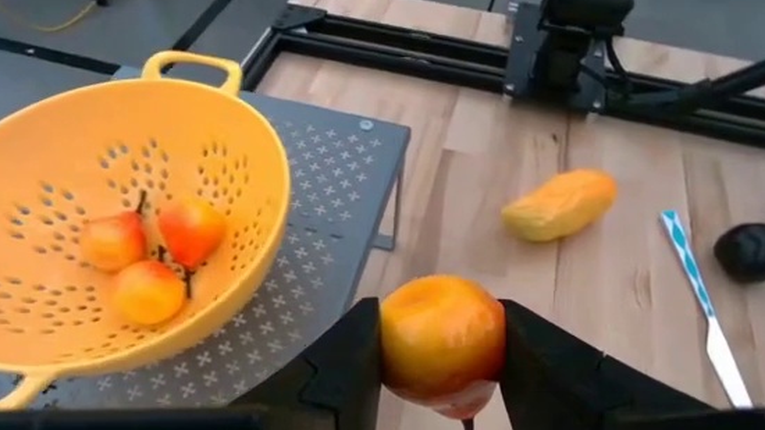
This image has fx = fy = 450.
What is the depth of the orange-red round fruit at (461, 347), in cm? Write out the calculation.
True size ≈ 2.4 cm
Opposite edges: (383, 347), (504, 347)
Apparent size = 504 - 383 = 121 px
Depth = focal length * true size / apparent size = 450 * 2.4 / 121 = 8.9 cm
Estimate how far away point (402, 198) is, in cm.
47.7
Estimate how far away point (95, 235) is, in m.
0.214
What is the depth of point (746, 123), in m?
0.548
